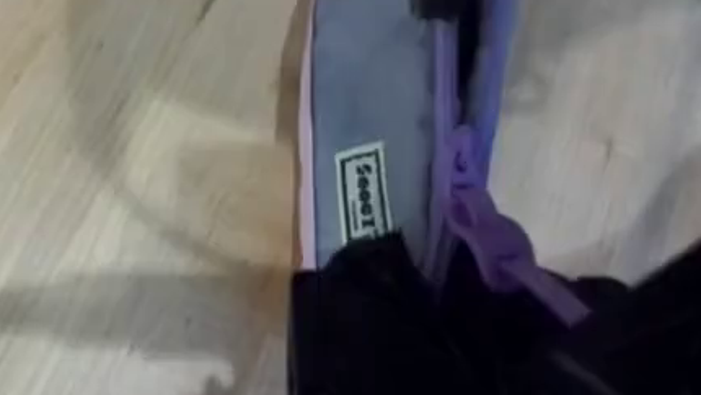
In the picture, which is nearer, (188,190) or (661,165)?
(188,190)

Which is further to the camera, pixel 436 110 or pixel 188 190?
pixel 188 190

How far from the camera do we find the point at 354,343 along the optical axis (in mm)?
139

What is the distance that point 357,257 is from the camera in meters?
0.17

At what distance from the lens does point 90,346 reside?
0.23 meters

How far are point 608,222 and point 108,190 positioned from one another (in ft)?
0.78

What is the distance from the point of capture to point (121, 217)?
9.79 inches

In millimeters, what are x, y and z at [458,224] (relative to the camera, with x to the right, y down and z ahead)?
(31, 8, 178)

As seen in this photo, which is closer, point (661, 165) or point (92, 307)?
point (92, 307)

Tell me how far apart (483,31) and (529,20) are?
0.15 meters

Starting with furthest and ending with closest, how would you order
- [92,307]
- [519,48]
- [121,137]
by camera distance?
[519,48]
[121,137]
[92,307]

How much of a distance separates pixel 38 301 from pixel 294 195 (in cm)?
11.8

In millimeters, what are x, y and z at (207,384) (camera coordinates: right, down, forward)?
(-59, 78, 241)

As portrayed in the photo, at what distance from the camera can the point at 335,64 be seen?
0.695 ft

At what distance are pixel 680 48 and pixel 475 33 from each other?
20.5 cm

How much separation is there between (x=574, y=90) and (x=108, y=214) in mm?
238

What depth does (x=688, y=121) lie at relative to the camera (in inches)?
13.03

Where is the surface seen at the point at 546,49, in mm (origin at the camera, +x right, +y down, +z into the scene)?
(100, -76, 322)

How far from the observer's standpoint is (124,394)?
23.2 centimetres

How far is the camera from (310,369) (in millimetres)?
132

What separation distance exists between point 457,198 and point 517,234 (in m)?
0.02

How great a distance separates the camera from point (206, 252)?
25.4 centimetres

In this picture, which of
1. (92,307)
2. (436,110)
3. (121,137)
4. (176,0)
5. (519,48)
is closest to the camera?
(436,110)
